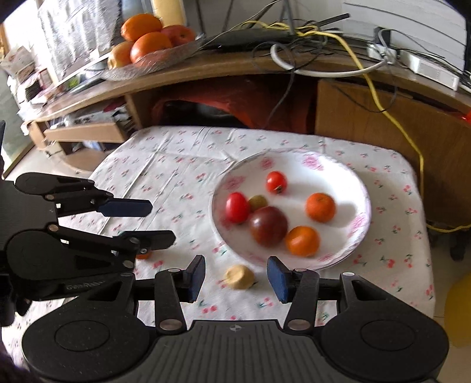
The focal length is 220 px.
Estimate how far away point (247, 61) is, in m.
0.285
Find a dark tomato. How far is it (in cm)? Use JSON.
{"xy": [268, 225], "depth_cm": 21.0}
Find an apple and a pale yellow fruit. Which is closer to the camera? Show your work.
Apple: at (147, 44), depth ≈ 28.9 cm
Pale yellow fruit: at (240, 277), depth ≈ 19.8 cm
Compare the depths: 19.8 < 28.9
Closer to the camera: pale yellow fruit
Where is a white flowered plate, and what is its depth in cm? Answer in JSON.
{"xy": [347, 183], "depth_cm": 24.7}
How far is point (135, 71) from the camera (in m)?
0.331
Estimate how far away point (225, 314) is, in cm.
19.7
